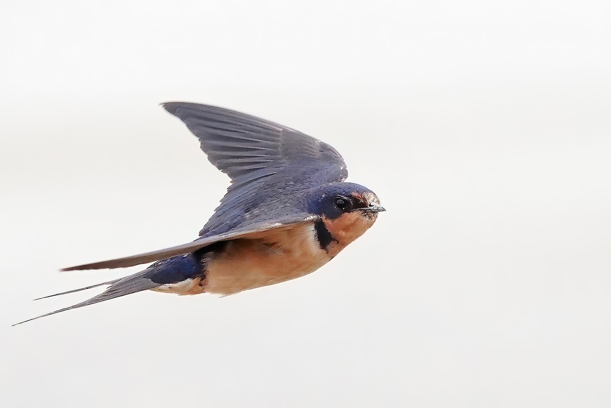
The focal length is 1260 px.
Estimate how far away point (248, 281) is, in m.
0.540
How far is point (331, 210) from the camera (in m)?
0.539
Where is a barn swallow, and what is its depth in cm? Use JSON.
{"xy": [251, 212], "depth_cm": 56.6}
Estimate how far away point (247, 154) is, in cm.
63.8
